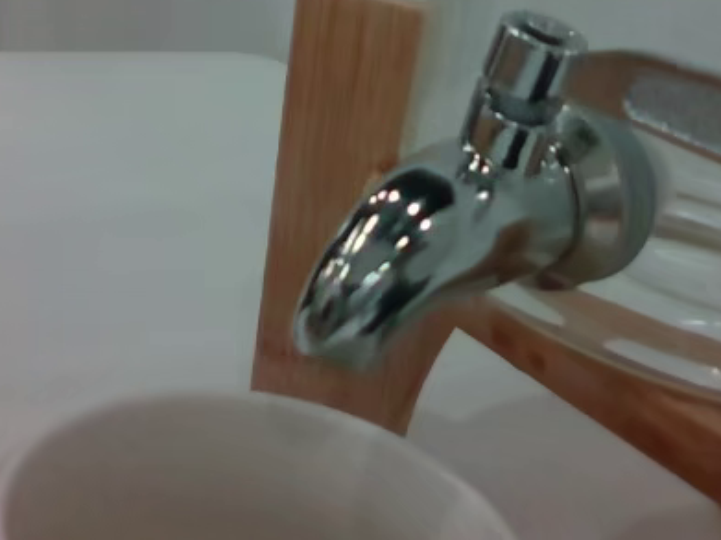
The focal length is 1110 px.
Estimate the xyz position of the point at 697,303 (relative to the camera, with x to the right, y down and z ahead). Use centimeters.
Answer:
(6.5, 0.6, 21.5)

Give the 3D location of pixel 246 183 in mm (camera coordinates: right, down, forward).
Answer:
(-60, -45, 583)

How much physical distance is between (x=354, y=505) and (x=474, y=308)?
5.3 centimetres

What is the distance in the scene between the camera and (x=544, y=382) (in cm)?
23.4

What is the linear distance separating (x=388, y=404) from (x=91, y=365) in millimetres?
140

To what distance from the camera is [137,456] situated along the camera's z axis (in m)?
0.210

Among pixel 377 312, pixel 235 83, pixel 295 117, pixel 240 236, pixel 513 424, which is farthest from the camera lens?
pixel 235 83

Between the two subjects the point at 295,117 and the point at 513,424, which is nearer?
the point at 295,117

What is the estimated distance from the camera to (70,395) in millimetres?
388

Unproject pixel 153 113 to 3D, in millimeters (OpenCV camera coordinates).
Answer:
(-121, -92, 655)

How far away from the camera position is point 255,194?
572 millimetres

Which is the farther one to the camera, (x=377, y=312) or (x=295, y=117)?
(x=295, y=117)

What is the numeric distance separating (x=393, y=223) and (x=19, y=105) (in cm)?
48.3

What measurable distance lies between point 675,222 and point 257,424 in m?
0.089

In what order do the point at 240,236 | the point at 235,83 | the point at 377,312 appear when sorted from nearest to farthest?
1. the point at 377,312
2. the point at 240,236
3. the point at 235,83

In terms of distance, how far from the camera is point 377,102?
276 mm

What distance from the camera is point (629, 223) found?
204 millimetres

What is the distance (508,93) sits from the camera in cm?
19.1

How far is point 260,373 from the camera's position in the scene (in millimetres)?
324

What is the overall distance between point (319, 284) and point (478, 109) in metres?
0.041

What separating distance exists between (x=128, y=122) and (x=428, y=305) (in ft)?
1.562

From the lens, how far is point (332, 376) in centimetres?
31.4
